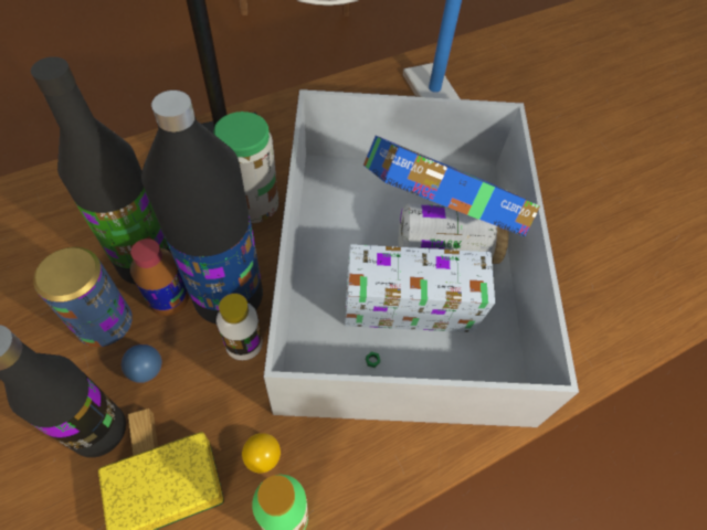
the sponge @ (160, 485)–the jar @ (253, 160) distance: 14.4 in
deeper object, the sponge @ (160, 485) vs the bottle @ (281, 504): the sponge
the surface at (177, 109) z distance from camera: 17.0 in
